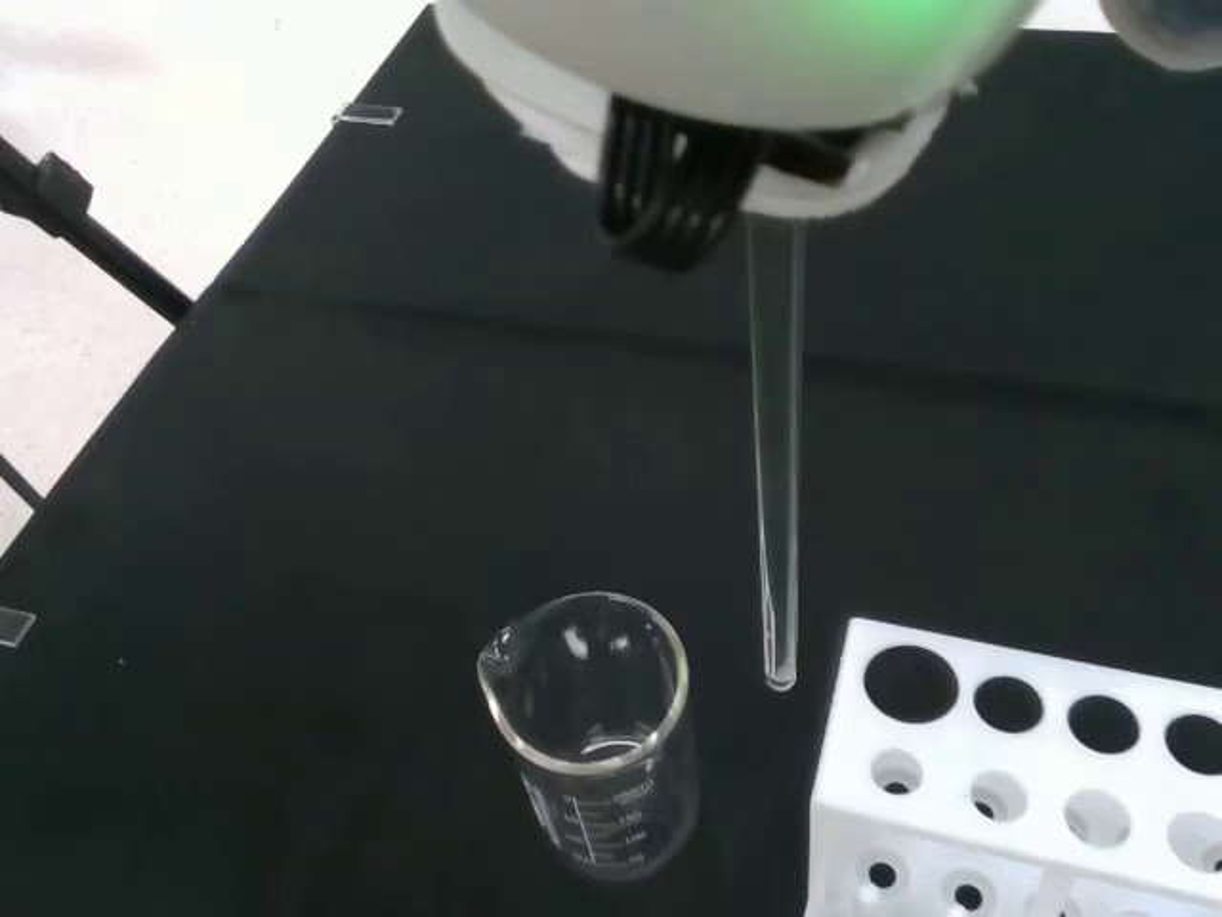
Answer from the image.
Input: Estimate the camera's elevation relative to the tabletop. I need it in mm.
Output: 437 mm
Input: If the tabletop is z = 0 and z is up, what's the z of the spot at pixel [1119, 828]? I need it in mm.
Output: 80 mm
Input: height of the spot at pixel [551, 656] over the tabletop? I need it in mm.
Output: 73 mm
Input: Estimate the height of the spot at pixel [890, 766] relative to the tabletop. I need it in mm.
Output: 81 mm
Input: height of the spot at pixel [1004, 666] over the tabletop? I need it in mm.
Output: 86 mm
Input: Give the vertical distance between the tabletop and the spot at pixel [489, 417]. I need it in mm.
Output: 0 mm
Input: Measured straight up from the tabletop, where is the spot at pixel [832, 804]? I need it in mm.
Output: 86 mm
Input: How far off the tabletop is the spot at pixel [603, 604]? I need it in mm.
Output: 94 mm
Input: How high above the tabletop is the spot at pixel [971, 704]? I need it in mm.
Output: 87 mm
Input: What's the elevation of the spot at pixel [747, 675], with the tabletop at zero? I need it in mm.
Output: 0 mm
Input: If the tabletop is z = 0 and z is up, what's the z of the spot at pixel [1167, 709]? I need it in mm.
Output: 86 mm
